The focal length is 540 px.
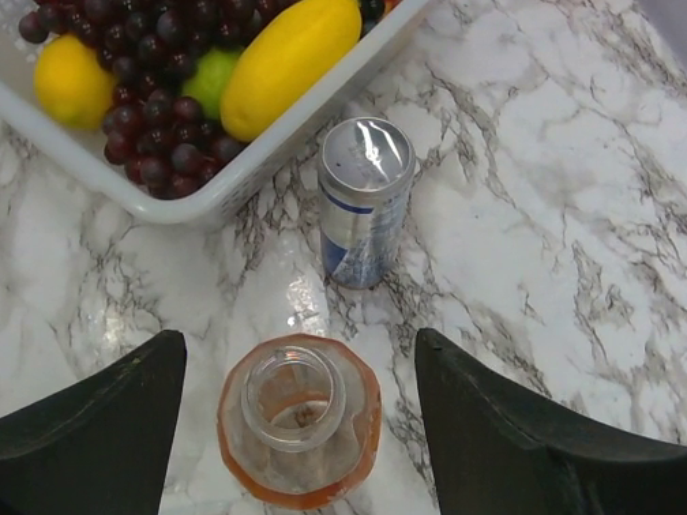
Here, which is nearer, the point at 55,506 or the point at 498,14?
the point at 55,506

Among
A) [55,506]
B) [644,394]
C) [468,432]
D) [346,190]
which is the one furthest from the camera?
[644,394]

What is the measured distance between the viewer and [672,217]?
0.426 metres

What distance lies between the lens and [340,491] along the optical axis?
182 millimetres

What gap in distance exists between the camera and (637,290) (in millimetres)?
400

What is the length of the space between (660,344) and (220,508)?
322mm

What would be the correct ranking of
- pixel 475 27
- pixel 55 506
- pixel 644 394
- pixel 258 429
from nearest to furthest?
pixel 55 506, pixel 258 429, pixel 644 394, pixel 475 27

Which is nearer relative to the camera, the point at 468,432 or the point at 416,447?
the point at 468,432

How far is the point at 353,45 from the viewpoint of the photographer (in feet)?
1.196

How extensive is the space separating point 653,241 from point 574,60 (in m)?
0.183

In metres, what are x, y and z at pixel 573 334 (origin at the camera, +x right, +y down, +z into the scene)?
(0.163, 0.055, 0.384)

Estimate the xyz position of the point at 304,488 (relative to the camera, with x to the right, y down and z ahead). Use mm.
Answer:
(-13, 77, 174)

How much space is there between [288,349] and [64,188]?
35.4 centimetres

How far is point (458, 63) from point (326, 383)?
1.347ft

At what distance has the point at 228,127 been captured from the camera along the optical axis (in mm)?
366

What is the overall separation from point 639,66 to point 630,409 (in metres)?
0.309

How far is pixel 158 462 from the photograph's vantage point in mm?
121

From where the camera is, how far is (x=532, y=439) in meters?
0.075

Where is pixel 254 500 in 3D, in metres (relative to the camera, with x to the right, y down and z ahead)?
(-0.057, 0.155, 0.333)

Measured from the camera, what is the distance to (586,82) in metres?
0.481

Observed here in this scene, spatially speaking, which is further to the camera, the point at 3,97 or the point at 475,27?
the point at 475,27

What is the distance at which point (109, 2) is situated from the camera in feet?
1.218

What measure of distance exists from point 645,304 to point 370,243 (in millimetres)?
220
